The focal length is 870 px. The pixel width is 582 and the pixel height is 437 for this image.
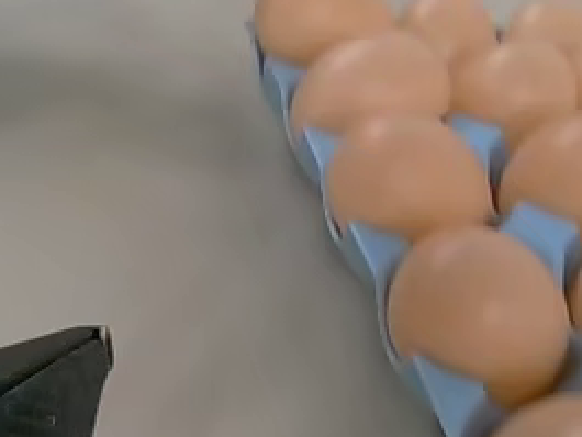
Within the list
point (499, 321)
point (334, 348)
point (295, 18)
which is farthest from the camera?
point (295, 18)

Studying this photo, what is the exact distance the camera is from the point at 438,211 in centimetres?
22.4

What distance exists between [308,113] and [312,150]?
0.048 feet

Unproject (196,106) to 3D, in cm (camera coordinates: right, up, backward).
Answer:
(-3.3, 4.0, -32.2)

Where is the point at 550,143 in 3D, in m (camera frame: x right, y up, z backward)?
(0.075, 0.022, -0.247)

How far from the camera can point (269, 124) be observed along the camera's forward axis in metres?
0.320

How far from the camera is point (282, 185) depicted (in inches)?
11.37

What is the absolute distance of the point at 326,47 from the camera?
0.981ft

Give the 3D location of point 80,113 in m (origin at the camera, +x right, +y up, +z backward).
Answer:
(-0.071, 0.036, -0.307)

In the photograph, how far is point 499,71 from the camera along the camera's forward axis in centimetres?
27.9

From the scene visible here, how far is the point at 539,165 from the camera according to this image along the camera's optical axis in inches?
9.60

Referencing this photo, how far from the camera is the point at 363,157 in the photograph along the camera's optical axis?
0.227m

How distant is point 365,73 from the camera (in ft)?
0.857

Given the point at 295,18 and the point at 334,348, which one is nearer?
the point at 334,348

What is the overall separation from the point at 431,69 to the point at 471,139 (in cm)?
2.6

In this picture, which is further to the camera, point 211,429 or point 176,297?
point 176,297

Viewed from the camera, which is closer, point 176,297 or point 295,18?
point 176,297

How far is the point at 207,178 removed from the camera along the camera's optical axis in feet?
0.936

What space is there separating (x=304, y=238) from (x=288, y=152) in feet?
0.158

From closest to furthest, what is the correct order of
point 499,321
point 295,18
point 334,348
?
point 499,321 → point 334,348 → point 295,18

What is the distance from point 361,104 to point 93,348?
169mm

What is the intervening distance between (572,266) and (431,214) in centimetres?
4.0

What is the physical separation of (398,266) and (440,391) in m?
0.034
